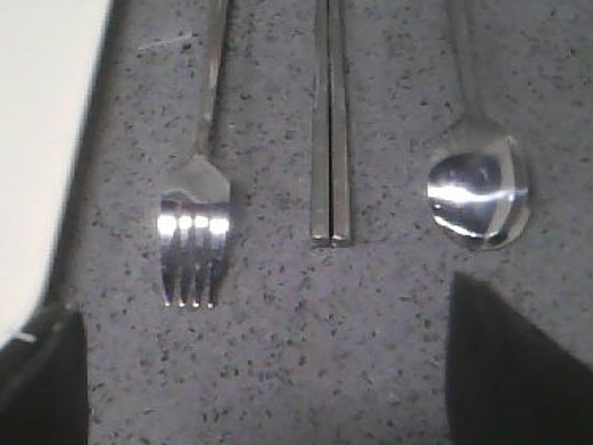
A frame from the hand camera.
1. Would the gripper's fingertips pass the spoon at 477,183 on a forward move of 30 centimeters? (Y/N)
Y
2. Which sideways direction should the gripper take to line up with the spoon at 477,183?
right
3. To place the spoon at 477,183 at the fork at 194,215, which direction across the image would it travel, left or right?
left
